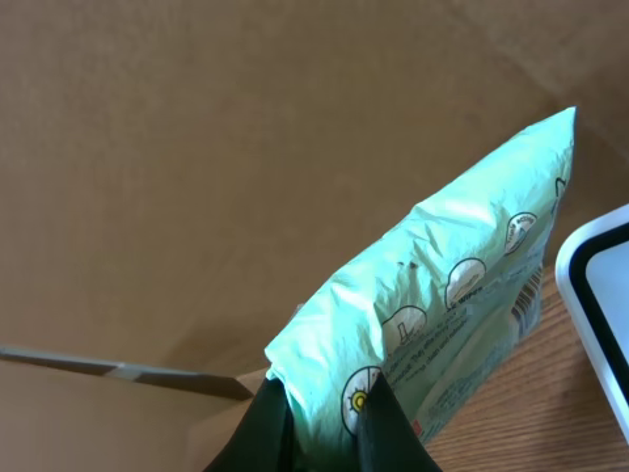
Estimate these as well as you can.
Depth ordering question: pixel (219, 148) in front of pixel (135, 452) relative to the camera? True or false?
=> true
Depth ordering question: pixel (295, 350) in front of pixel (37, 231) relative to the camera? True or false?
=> true
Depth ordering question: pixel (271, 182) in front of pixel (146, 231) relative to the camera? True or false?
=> true
